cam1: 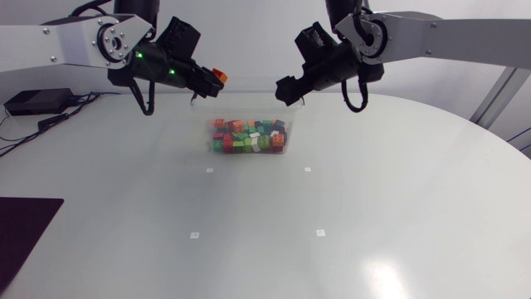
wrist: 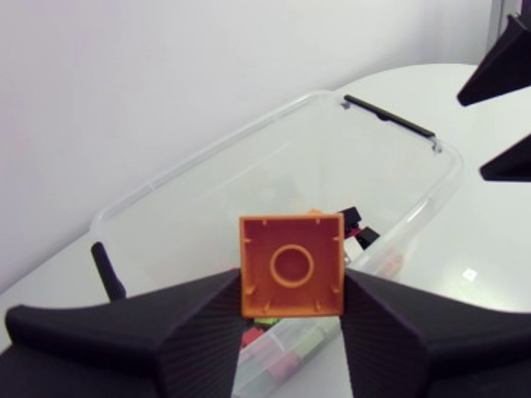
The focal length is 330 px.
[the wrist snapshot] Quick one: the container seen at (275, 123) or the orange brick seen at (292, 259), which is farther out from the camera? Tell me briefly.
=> The more distant is the container.
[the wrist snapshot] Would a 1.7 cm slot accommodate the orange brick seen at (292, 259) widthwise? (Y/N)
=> N
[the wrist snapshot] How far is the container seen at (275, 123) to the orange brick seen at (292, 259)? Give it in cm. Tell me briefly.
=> The distance is about 24.7 cm.
